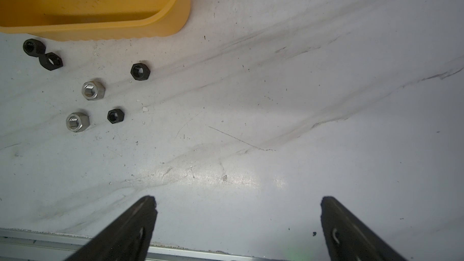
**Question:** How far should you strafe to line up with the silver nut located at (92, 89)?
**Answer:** I'd say 215 millimetres left.

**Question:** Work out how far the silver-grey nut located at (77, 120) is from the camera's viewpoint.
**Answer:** The depth is 251 millimetres.

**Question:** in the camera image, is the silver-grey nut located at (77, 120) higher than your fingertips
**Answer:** Yes.

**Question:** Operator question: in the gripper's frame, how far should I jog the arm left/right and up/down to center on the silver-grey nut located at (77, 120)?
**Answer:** It's 238 millimetres left and 39 millimetres down.

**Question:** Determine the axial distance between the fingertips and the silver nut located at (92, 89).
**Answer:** Still 170 millimetres.

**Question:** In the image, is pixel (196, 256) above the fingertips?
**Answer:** No.

